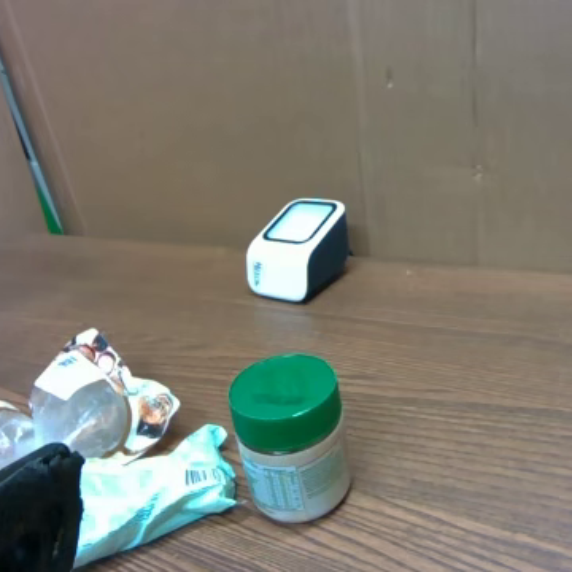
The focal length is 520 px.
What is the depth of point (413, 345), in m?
0.491
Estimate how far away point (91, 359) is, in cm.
43.0
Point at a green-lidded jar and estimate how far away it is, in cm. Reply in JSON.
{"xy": [283, 391], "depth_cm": 30.3}
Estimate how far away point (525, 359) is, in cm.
45.0
